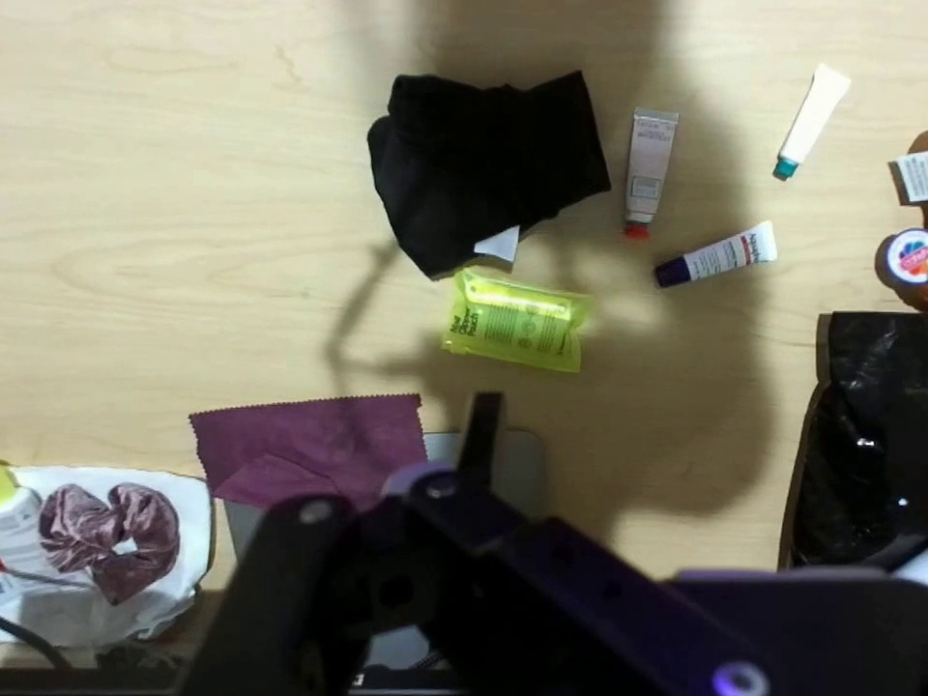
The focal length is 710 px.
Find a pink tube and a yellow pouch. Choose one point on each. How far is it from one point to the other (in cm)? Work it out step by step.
Pink tube: at (650, 170), depth: about 45.0 cm
Yellow pouch: at (519, 320), depth: about 48.1 cm
Difference in the image plane: about 12.6 cm
Depth difference = 48.1 - 45.0 = 3.1 cm
Straight-line distance = sqrt(difference in the image plane^2 + depth difference^2) = sqrt(12.6^2 + 3.1^2) = 13.0 cm
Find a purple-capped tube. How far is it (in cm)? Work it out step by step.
Location: (718, 255)
Opposite edges: (658, 285), (774, 239)
Size in the image = sqrt((774 - 658)^2 + (285 - 239)^2) = 125 px
Physical size: about 8.6 cm
Depth = focal length * physical size / size in the image = 710 * 8.6 / 125 = 48.8 cm
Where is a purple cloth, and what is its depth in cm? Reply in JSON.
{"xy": [309, 441], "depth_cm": 51.7}
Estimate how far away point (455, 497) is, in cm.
11.3
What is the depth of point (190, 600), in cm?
55.8
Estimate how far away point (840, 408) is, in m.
0.520
